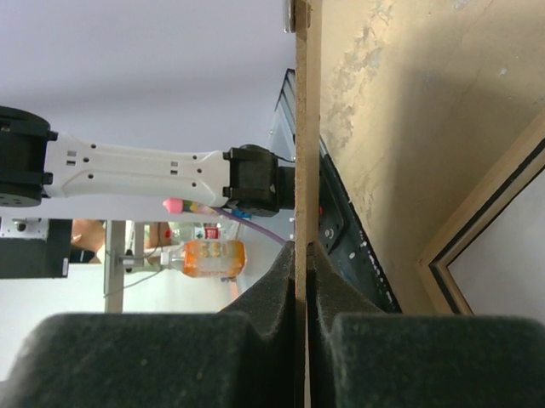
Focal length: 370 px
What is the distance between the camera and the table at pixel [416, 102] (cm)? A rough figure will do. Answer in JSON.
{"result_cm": 35}
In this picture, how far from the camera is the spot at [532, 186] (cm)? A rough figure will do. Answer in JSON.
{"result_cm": 23}
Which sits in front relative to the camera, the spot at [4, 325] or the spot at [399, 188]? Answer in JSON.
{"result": "spot at [399, 188]"}
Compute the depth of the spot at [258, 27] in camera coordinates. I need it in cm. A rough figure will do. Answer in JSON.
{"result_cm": 65}
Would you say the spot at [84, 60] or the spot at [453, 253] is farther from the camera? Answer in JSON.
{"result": "spot at [84, 60]"}
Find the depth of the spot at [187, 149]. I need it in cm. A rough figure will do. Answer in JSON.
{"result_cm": 82}
